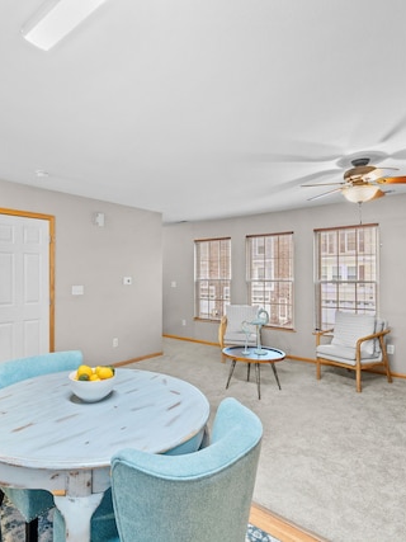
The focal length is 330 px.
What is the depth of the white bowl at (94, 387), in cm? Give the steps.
Opposite edges: (68, 377), (115, 380)
True size ~ 22.7 cm
Size in pixels = sqrt((115 - 68)**2 + (380 - 377)**2) = 47 px
Distance = focal length * true size / size in pixels = 330 * 22.7 / 47 = 159.4 cm
